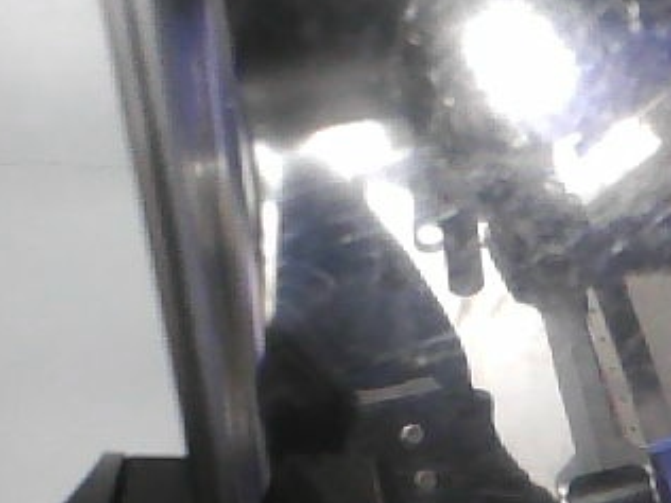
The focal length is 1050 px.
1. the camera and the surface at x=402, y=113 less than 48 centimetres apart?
yes
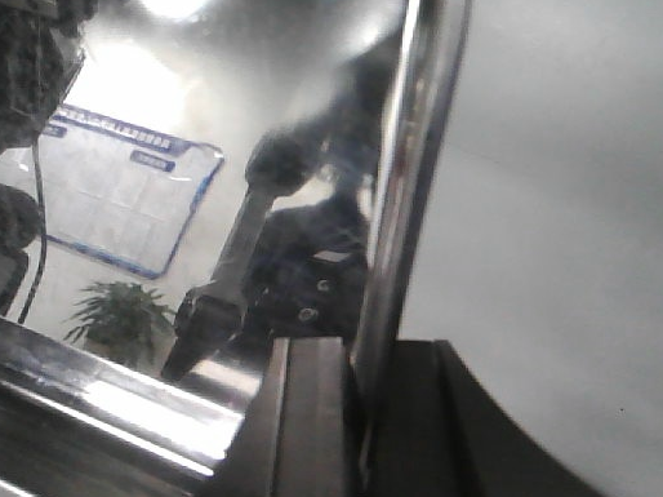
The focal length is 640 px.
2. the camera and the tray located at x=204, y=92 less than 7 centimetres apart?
no
